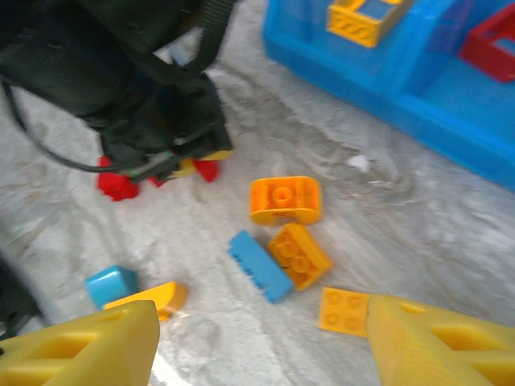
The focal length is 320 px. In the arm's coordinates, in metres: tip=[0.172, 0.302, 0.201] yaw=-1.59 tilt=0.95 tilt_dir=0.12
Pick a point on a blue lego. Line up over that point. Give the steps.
Blue lego: at (259, 265)
Where the gripper would land: (304, 343)
Gap right in the image: about -0.030 m
Gap up in the image: about 0.056 m
Image right, in the arm's axes = (cos(yaw), sin(yaw)) = (cos(-1.59), sin(-1.59)) = (-0.019, -1.000)
Image up, in the arm's axes = (-sin(yaw), cos(yaw)) = (1.000, -0.019)
Move = gap right * image right + gap up * image up = -0.030 * (-0.019, -1.000) + 0.056 * (1.000, -0.019) = (0.057, 0.029) m
Target = tip + move = (0.172, 0.302) + (0.057, 0.029) = (0.229, 0.331) m
Distance to move = sqrt(0.057^2 + 0.029^2) = 0.064 m
Lined up already (within 0.02 m)? 0.064 >= 0.02, so no
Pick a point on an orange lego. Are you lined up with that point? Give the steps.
Orange lego: at (299, 255)
Where the gripper would land: (304, 343)
Gap right in the image: about 0.003 m
Gap up in the image: about 0.064 m
Image right, in the arm's axes = (cos(yaw), sin(yaw)) = (cos(-1.59), sin(-1.59)) = (-0.019, -1.000)
Image up, in the arm's axes = (-sin(yaw), cos(yaw)) = (1.000, -0.019)
Move = gap right * image right + gap up * image up = 0.003 * (-0.019, -1.000) + 0.064 * (1.000, -0.019) = (0.064, -0.004) m
Target = tip + move = (0.172, 0.302) + (0.064, -0.004) = (0.236, 0.298) m
Distance to move = sqrt(0.064^2 + (-0.004)^2) = 0.064 m
Lined up (within 0.02 m)? 0.064 >= 0.02, so no
